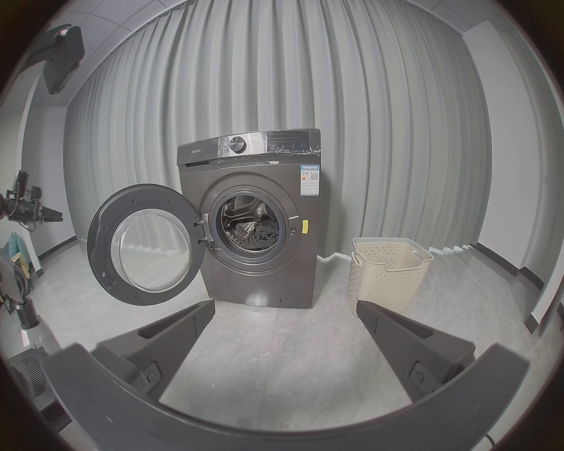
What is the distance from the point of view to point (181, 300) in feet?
2.552

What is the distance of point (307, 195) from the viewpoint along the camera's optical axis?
54.3cm

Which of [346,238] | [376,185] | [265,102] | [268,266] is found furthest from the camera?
[346,238]

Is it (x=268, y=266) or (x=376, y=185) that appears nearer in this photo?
(x=268, y=266)

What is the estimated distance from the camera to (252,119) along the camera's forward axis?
930mm

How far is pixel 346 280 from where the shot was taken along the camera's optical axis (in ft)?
3.131

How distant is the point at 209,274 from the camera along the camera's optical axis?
2.392ft

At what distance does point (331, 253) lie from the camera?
122.8 centimetres

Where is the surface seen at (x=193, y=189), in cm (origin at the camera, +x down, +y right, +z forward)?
(-15.3, -37.4, 58.1)

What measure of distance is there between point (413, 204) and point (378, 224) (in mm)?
374

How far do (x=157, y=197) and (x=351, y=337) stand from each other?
0.970 m

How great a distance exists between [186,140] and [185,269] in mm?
1054

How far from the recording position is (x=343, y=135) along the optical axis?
950 mm

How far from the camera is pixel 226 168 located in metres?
0.537

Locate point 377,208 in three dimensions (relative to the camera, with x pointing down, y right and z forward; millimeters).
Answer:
(-135, 747, 1071)

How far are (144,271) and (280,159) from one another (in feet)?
4.730

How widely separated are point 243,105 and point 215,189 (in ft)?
2.388

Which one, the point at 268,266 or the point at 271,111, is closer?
the point at 268,266

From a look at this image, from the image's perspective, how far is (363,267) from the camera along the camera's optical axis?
1.958ft

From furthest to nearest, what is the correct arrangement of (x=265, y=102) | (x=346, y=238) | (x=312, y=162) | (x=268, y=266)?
(x=346, y=238), (x=265, y=102), (x=268, y=266), (x=312, y=162)

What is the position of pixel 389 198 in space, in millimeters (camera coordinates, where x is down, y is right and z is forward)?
(-213, 846, 1047)

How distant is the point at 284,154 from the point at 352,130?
2.522ft

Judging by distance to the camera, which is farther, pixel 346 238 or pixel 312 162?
pixel 346 238
